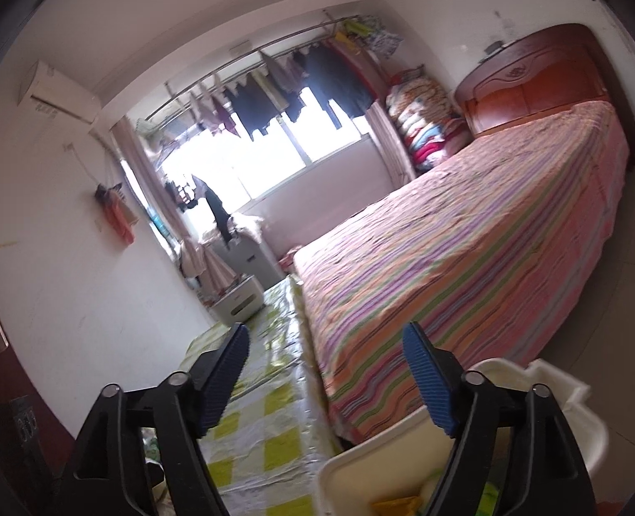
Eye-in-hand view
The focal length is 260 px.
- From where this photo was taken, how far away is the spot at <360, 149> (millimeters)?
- 2812 millimeters
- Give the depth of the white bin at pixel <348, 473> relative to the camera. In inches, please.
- 6.8 inches
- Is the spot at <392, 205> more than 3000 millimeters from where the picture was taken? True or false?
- false
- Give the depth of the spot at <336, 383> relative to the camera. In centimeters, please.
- 35.9 centimeters
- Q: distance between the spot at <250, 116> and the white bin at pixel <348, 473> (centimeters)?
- 261.4 centimeters
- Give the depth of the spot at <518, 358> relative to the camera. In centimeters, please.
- 38.9 centimeters
